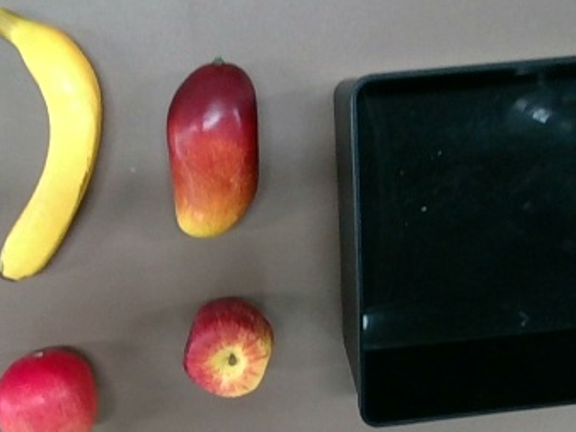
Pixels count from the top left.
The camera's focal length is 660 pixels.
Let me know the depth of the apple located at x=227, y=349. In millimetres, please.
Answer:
approximately 486 millimetres
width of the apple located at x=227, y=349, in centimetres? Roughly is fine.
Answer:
approximately 6 centimetres
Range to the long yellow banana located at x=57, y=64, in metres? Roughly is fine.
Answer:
approximately 0.44 metres
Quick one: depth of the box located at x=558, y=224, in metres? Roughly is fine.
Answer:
approximately 0.53 metres
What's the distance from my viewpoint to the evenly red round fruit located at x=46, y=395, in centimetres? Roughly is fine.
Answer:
approximately 49 centimetres
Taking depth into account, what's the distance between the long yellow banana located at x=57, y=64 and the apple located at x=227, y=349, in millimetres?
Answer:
approximately 230 millimetres
